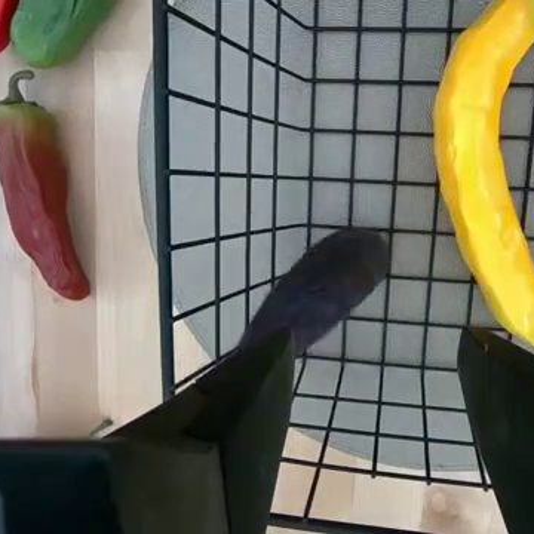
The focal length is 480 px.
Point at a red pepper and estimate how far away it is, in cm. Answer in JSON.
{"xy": [18, 120], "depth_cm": 27.3}
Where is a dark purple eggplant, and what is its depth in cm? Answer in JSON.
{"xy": [361, 258], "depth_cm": 24.8}
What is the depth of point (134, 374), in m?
0.32
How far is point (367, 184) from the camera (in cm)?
29.2
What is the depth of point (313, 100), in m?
0.29
